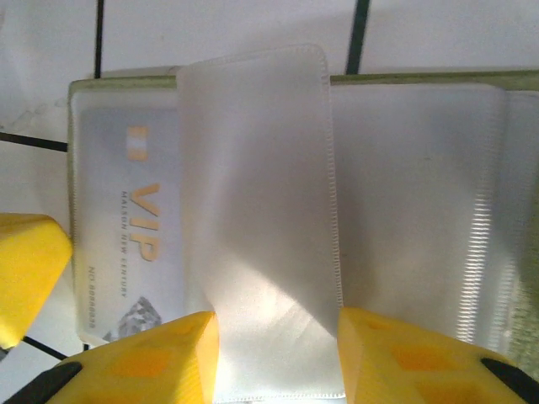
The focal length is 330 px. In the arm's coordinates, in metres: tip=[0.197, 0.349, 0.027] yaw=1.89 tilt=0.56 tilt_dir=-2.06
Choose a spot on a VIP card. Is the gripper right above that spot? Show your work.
VIP card: at (119, 228)
Going straight down, the gripper lands at: (278, 326)
Error right in the image ≈ -0.060 m
Error up in the image ≈ 0.025 m
Image right, in the arm's axes = (cos(yaw), sin(yaw)) = (cos(1.89), sin(1.89)) = (-0.314, 0.949)
Image up, in the arm's axes = (-sin(yaw), cos(yaw)) = (-0.949, -0.314)
Move = error right · image right + error up · image up = -0.060 · (-0.314, 0.949) + 0.025 · (-0.949, -0.314) = (-0.005, -0.065) m
Goal = tip + move = (0.197, 0.349) + (-0.005, -0.065) = (0.192, 0.284) m
Length of the move = √((-0.005)² + (-0.065)²) = 0.065 m
Lined up (within 0.02 m)? 0.065 ≥ 0.02, so no
